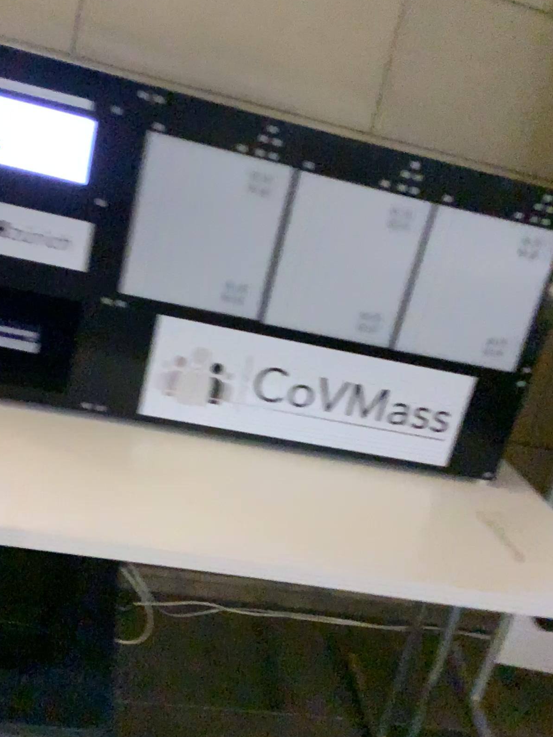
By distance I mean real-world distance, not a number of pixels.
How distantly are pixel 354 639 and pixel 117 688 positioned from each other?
37.6 inches

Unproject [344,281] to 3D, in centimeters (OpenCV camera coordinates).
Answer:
(11, -14, 117)

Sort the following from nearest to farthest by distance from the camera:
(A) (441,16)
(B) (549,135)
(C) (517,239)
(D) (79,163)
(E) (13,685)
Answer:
1. (D) (79,163)
2. (E) (13,685)
3. (C) (517,239)
4. (A) (441,16)
5. (B) (549,135)

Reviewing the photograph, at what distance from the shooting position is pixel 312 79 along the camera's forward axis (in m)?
1.86

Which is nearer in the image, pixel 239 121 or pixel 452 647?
pixel 239 121

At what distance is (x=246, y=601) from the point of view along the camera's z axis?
197cm

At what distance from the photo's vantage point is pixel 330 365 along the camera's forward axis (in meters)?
1.20

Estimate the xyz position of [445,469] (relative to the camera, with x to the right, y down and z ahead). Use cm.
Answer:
(30, 18, 133)

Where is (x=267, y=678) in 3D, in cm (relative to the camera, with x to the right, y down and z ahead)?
(-2, 73, 176)

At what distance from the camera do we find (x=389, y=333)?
120cm

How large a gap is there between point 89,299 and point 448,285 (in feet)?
1.87

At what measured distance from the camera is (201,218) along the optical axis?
110 cm

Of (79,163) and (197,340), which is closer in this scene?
(79,163)

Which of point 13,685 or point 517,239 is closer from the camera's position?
point 13,685

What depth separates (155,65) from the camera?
70.2 inches

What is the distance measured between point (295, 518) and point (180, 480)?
0.17m

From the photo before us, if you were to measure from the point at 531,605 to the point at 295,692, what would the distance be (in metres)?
0.93

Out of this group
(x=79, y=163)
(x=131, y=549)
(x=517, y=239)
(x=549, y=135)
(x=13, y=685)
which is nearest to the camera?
(x=131, y=549)

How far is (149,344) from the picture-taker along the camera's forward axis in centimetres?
114

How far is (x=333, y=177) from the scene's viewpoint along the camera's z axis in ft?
3.64

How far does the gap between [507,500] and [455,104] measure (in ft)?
3.66

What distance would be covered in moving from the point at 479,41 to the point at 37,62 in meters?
1.29

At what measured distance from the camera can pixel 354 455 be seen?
4.19ft
